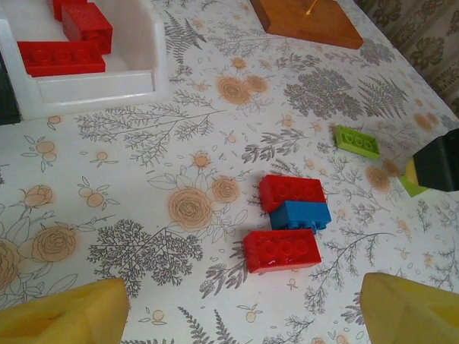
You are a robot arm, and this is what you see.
<question>If the next step is backing off from the blue brick @ [293, 214], which way, left or right in the camera image, should the gripper head?</question>
<answer>Left</answer>
<question>A laser rangefinder at the camera fires one pulse that strikes both the blue brick @ [293, 214] and the lime green brick @ [352, 140]. Does the reflection off the blue brick @ [293, 214] come back later?</question>
<answer>No</answer>
<question>Is the pixel column number of the lime green brick @ [352, 140] lower than that of the image's centre column?</question>
<answer>No</answer>
<question>If the only one of the blue brick @ [293, 214] and the lime green brick @ [352, 140] left unmoved is the one nearest the lens, is the blue brick @ [293, 214] left unmoved?</question>
<answer>Yes</answer>
